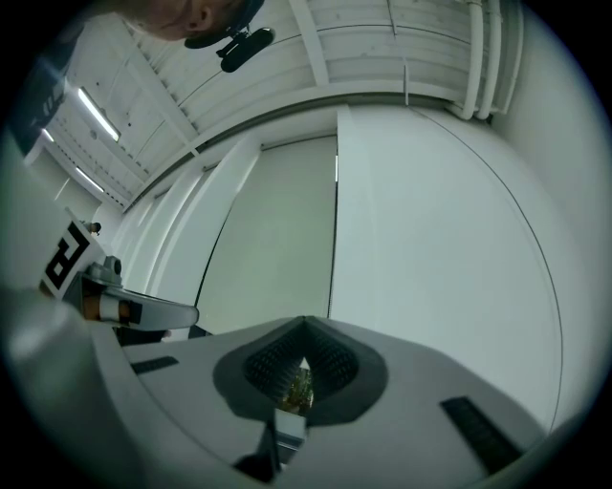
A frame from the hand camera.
Say whether the surface at x=293, y=201 is located less than 300 mm from the camera that shot this. Reply YES or NO. Answer: NO
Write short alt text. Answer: Fisheye gripper view of a white-walled room
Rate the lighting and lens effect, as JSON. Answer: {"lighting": "indoor, tube lights", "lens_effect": "strong fisheye with dark corners"}
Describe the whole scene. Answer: A wide fisheye view looks up past a grey gripper with dark, textured pads toward pale walls and a white ceiling with exposed beams and pipes. A tall, flat greenish-grey panel is set in the wall, and tube lights glow at the upper left. Part of a person's head wearing a dark cap with something black attached shows at the top edge.
i need the depth for the surface at x=261, y=207
Give it in millimetres. Answer: 844 mm
Work out how far the surface at x=347, y=122 is from the camera's viewpoint. Give it in millimetres. Answer: 680 mm
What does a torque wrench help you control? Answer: It helps you control how tightly a bolt or nut is fastened.
Is it more than 2000 mm from the camera to the point at x=273, y=239? Reply YES or NO. Answer: NO
